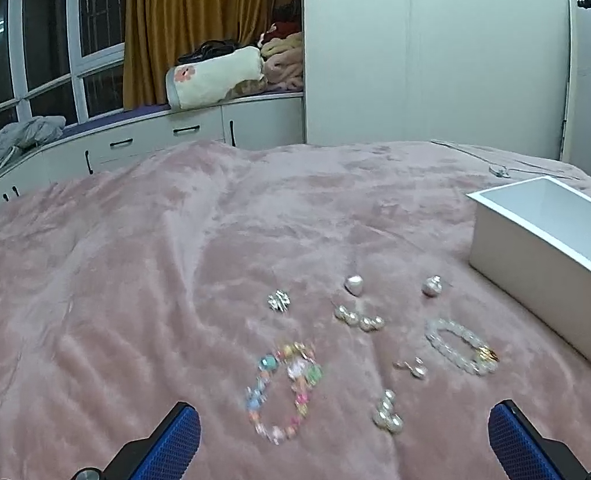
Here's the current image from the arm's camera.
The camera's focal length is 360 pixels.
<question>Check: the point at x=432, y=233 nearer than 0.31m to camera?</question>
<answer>no</answer>
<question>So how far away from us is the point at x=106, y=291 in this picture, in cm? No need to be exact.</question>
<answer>32cm</answer>
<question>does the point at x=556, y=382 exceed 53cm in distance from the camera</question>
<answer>no</answer>
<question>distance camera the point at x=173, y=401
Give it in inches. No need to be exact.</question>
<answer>9in</answer>
